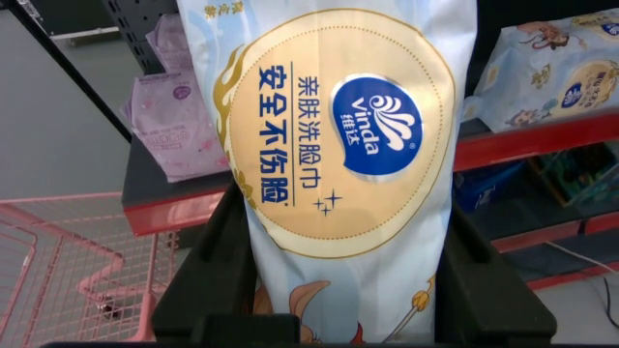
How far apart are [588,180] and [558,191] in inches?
3.39

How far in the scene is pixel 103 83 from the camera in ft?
6.51

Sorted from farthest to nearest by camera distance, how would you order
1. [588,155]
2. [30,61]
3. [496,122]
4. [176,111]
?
1. [30,61]
2. [588,155]
3. [496,122]
4. [176,111]

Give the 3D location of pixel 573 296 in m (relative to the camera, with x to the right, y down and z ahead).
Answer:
(0.881, 0.389, 1.070)

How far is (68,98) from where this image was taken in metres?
1.97

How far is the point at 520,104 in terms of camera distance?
37.2 cm

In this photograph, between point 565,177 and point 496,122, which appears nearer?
point 496,122

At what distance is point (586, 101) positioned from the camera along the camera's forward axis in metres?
0.39

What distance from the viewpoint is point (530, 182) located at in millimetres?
836

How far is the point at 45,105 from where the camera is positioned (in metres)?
1.95

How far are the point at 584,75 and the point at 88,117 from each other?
2203 mm

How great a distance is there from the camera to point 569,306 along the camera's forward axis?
1.05 metres

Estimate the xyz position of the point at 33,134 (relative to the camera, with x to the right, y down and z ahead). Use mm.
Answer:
(-1558, -253, 1819)

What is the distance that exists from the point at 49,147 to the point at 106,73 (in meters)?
0.59

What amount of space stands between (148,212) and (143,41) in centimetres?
30.4

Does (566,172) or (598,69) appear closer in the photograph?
(598,69)

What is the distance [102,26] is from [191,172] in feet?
7.76

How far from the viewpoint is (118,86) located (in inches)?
77.39

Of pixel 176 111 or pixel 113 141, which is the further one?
pixel 113 141

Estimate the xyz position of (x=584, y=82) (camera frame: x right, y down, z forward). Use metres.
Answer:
(0.313, -0.110, 0.363)

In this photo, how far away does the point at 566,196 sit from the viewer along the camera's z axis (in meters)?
0.78

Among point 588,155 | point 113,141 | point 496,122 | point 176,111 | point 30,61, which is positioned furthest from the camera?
point 30,61

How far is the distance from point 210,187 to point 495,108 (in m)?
0.36
